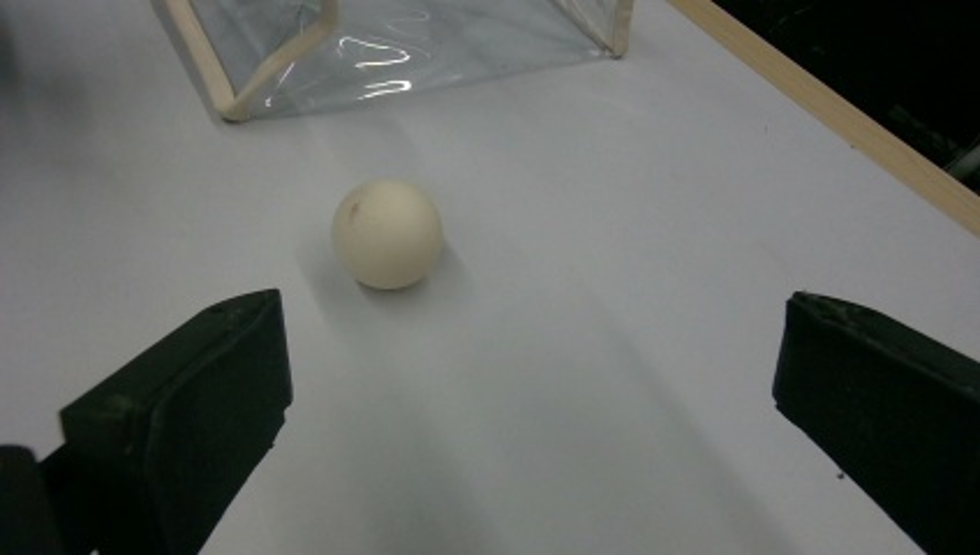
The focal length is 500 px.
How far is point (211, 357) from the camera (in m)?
0.064
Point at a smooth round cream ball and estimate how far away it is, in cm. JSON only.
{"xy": [387, 232], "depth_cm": 16.5}
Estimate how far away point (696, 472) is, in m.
0.170
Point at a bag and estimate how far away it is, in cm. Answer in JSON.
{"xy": [294, 56], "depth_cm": 21.9}
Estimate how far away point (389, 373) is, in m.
0.173
